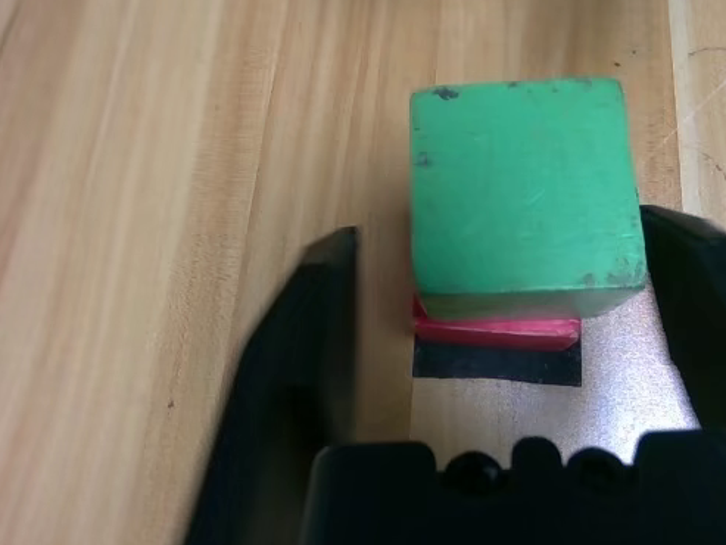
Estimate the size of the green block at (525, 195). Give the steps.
Physical size ≈ 4.6 cm
Endpoints: (519, 83), (532, 315)
Size in the image = √((532 - 519)² + (315 - 83)²) = 232 px
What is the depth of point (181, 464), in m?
0.165
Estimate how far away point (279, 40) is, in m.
0.210
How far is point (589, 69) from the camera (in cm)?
19.8
